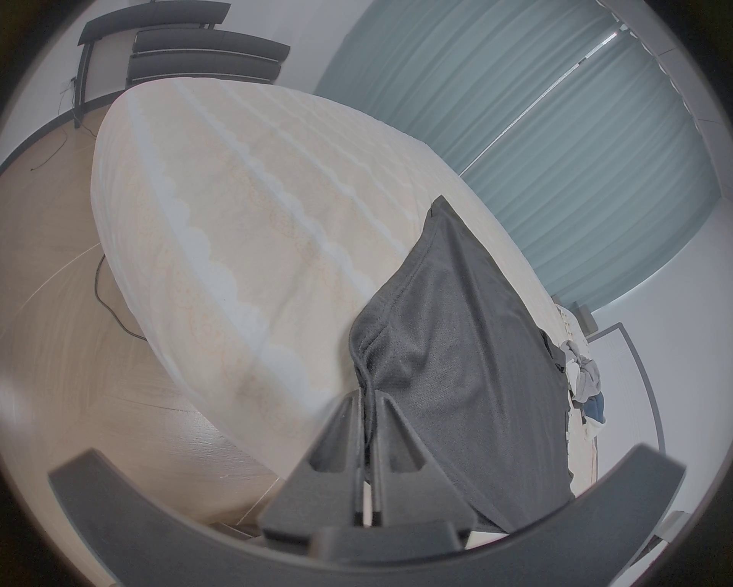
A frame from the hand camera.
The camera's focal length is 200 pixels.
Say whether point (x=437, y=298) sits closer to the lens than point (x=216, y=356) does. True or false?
false
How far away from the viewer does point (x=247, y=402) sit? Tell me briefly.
Around 7.5 centimetres.
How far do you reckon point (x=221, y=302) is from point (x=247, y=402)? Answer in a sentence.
My estimate is 5.0 centimetres.
